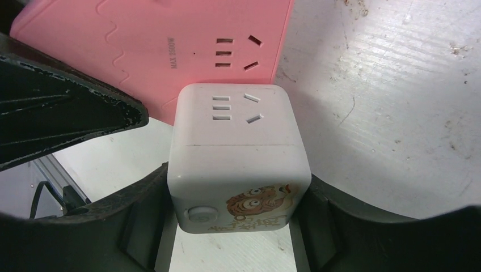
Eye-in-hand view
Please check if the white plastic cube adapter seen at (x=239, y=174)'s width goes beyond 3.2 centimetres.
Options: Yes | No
Yes

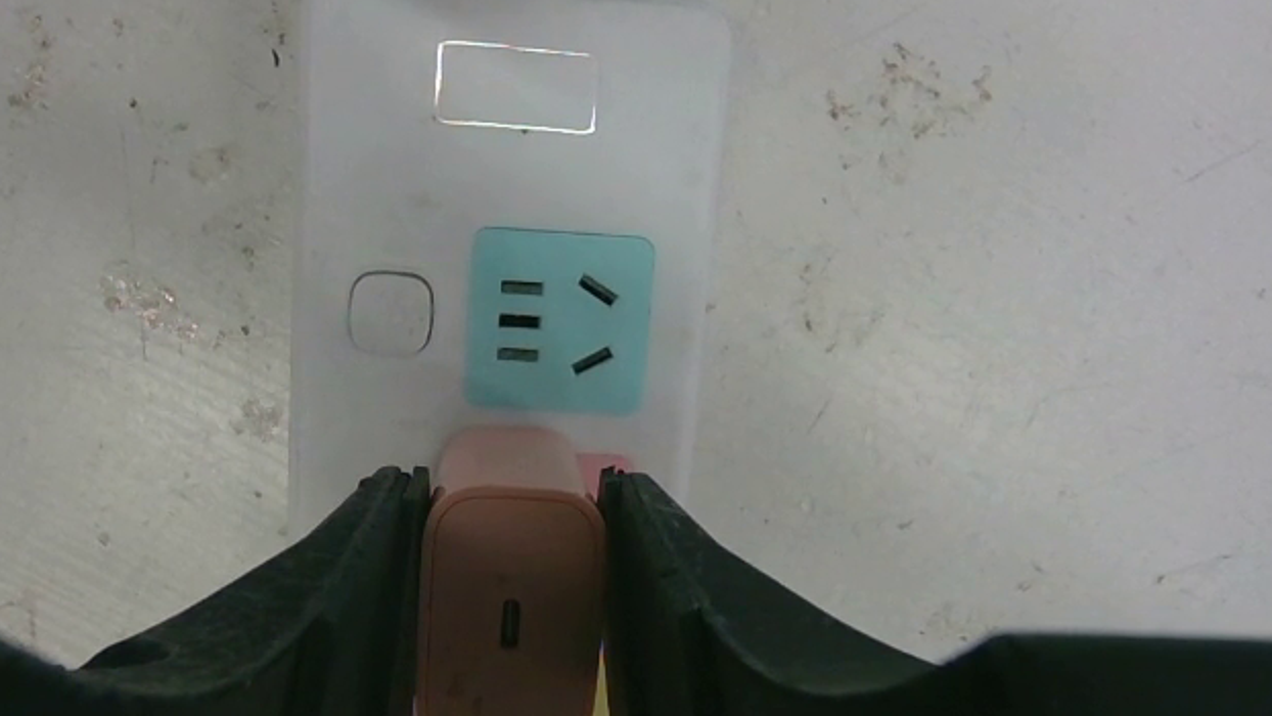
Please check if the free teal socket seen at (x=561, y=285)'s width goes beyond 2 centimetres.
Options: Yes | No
Yes

